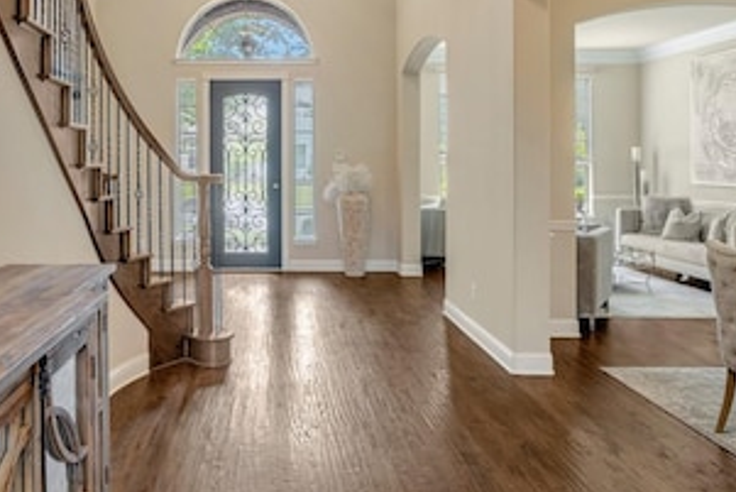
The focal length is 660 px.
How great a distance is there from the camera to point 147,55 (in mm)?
7351

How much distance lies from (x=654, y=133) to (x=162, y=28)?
712cm

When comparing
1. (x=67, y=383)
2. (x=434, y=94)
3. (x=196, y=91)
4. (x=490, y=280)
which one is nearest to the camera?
(x=67, y=383)

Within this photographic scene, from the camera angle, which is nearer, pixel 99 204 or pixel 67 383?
pixel 67 383

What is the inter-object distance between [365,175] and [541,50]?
3.81 metres

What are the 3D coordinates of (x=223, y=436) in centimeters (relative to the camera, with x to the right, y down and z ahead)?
(-70, 88, 317)

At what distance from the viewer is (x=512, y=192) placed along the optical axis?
4101 mm

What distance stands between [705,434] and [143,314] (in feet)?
9.84

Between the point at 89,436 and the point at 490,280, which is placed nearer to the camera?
the point at 89,436

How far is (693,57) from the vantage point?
9.07m

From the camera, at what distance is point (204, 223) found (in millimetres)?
4121

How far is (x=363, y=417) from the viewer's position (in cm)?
352

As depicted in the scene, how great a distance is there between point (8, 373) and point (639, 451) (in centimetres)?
293

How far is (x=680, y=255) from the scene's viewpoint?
752 cm

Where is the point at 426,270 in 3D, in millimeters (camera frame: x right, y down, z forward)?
(652, 250, 8289)

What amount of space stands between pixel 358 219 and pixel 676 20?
4.43 metres

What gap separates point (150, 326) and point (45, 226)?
1.42 m

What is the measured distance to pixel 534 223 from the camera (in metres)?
4.09

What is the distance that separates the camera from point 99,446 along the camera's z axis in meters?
1.94

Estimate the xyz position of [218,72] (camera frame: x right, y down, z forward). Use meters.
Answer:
(-1.81, -2.10, 7.57)

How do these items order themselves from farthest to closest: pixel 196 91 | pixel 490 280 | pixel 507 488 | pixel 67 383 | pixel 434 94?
pixel 434 94
pixel 196 91
pixel 490 280
pixel 507 488
pixel 67 383

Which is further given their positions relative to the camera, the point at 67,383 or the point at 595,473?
the point at 595,473

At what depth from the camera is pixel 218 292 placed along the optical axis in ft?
14.3
